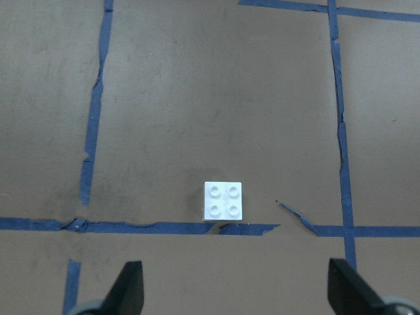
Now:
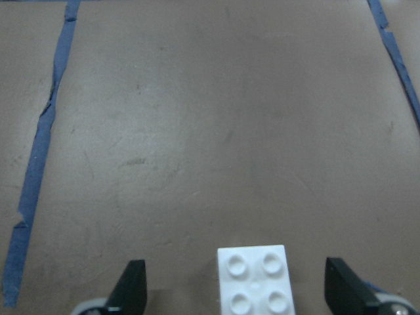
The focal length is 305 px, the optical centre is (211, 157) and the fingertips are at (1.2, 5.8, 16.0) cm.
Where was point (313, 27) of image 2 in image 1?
[284, 34]
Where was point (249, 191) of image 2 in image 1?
[226, 149]
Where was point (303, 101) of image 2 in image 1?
[268, 92]
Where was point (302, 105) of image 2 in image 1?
[267, 95]
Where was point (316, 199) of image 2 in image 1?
[265, 157]
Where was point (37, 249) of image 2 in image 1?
[98, 174]
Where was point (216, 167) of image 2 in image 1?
[207, 132]
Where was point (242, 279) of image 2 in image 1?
[216, 198]
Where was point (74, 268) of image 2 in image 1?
[121, 186]
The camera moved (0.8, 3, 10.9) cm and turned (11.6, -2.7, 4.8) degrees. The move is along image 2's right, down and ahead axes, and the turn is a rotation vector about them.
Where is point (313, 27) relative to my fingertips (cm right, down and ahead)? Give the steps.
Same point in image 1: (284, 34)
Lens distortion: small
Corrected for the turn = (284, 34) rotated by (-11.6, 2.7, -4.8) degrees = (287, 94)
Shift in y = 94 - 27 = 67 px
Pixels from centre = 94 - 157 = -63 px
Depth = (focal length * move down - pixels from centre * move ahead) / shift = (305 * 3 - (-63) * 10.9) / 67 = (915 - (-686.7)) / 67 = 1601.7 / 67 = 23.9 cm
Right of the camera = (x - centre x) * depth / focal length = (313 - 211) * 23.9 / 305 = 8.0 cm
Down from the camera = (y - centre y) * depth / focal length = (27 - 157) * 23.9 / 305 = -10.2 cm
From the fingertips = (right, down, depth) - fingertips = (8.0, -10.2, 23.9) - (1.2, 5.8, 16.0) = (6.8, -16.0, 7.9) cm
Would closing now pinch that exact spot? no
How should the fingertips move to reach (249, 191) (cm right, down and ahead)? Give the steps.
Same point in image 1: (226, 149)
Lens distortion: small, but there's too little parallax to triangulate reliably
Depth ~ 17.7 cm
Right of the camera = (x - centre x) * depth / focal length = (249 - 211) * 17.7 / 305 = 2.2 cm
Down from the camera = (y - centre y) * depth / focal length = (191 - 157) * 17.7 / 305 = 2.0 cm
From the fingertips = (right, down, depth) - fingertips = (2.2, 2.0, 17.7) - (1.2, 5.8, 16.0) = (1.0, -3.8, 1.7) cm
Would closing now pinch that exact spot? no
